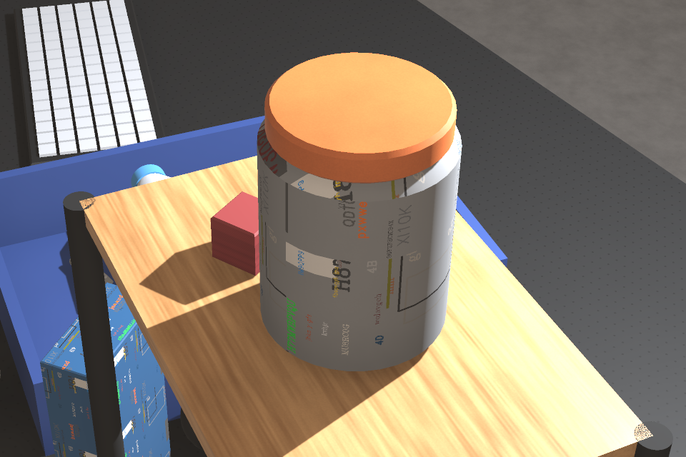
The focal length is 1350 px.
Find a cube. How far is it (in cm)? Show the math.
Pixel: (237, 233)
Edges: (234, 199), (235, 266)
Apparent size = √((235 − 234)² + (266 − 199)²) = 67 px
Physical size ≈ 3.3 cm
Distance from the camera = focal length × physical size ÷ apparent size = 1350 × 3.3 ÷ 67 = 66.5 cm
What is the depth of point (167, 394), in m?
1.013
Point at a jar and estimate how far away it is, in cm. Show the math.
Pixel: (356, 209)
Edges: (359, 53), (359, 370)
Apparent size = 370 − 53 = 317 px
Physical size ≈ 14.1 cm
Distance from the camera = focal length × physical size ÷ apparent size = 1350 × 14.1 ÷ 317 = 60.0 cm
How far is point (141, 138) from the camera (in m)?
1.293
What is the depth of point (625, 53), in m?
3.017
